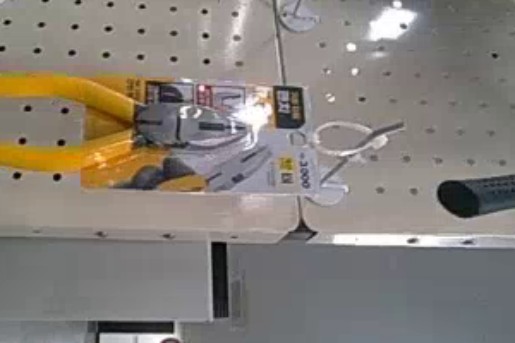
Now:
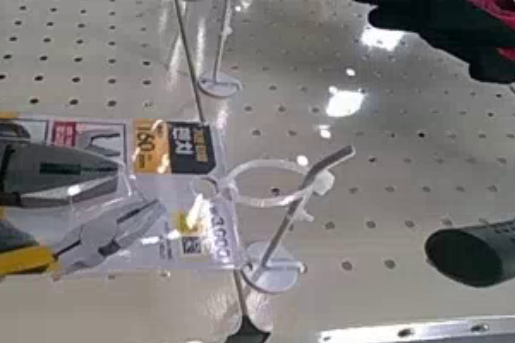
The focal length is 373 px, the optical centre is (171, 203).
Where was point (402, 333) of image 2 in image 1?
[410, 240]
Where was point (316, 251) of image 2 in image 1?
[359, 177]
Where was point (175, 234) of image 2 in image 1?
[277, 170]
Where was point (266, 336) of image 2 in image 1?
[314, 234]
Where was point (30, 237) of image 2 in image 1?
[191, 169]
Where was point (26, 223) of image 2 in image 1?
[188, 160]
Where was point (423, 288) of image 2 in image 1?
[434, 211]
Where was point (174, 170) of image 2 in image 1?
[277, 125]
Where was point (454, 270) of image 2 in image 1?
[450, 206]
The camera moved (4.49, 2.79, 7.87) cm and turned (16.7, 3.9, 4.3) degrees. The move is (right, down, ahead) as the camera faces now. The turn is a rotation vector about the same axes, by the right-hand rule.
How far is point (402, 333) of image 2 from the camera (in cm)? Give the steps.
Match in image 1: (410, 240)
Lens distortion: small
Without the rotation = (410, 240) rotated by (-16.7, -3.9, -4.3) degrees = (396, 334)
Parallax in x = 396 - 402 = -6 px, too small to triangulate
Depth by eye ~ 20.8 cm
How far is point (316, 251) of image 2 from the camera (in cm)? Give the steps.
Match in image 1: (359, 177)
Lens distortion: small
Without the rotation = (359, 177) rotated by (-16.7, -3.9, -4.3) degrees = (333, 273)
Parallax in y = 273 - 251 = 22 px
Pixels from centre = 273 - 203 = 70 px
Depth = (focal length * move down - pixels from centre * move ahead) / parallax = (373 * 2.79 - 70 * 7.87) / 22 = (1040.67 - 550.9) / 22 = 489.77 / 22 = 22.3 cm
